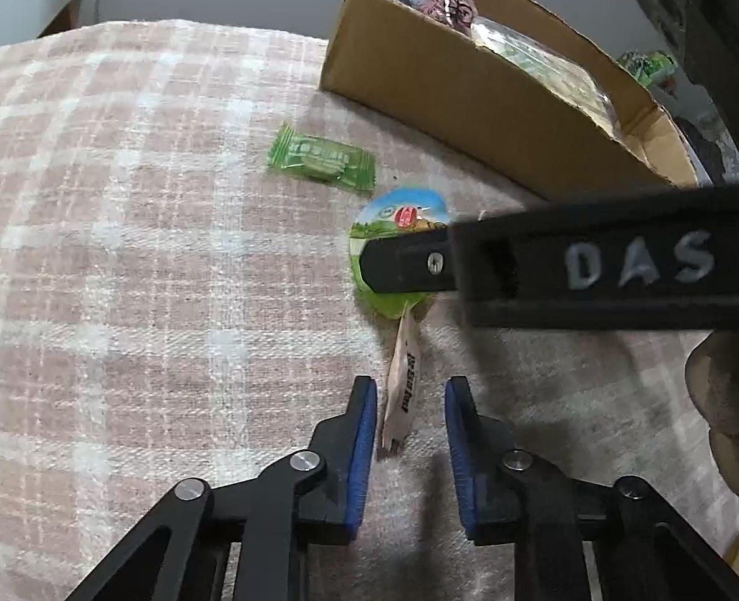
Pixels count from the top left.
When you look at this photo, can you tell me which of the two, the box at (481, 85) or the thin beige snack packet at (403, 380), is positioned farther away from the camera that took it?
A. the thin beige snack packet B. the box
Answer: B
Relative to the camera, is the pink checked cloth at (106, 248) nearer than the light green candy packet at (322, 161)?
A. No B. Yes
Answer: B
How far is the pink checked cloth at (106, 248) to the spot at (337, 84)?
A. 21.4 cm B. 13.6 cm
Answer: B
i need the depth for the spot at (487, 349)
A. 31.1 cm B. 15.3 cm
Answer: B
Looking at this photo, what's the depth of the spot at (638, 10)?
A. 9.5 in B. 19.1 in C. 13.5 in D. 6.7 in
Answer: B
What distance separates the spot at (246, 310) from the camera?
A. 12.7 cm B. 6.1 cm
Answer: A
